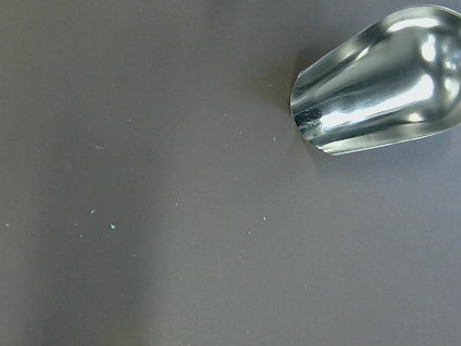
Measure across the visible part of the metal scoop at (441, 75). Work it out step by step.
Real size ≈ 9.5 cm
Endpoints: (427, 5), (452, 126)
Size in pixels = √((452 − 427)² + (126 − 5)²) = 124 px
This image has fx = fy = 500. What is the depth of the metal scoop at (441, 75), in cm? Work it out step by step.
Distance from the camera = focal length × real size ÷ size in pixels = 500 × 9.5 ÷ 124 = 38.3 cm
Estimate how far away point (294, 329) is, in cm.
39.6
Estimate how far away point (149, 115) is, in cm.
40.2
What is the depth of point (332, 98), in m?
0.397
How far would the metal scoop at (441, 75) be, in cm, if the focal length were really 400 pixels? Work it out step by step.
Distance from the camera = focal length × real size ÷ size in pixels = 400 × 9.5 ÷ 124 = 30.6 cm
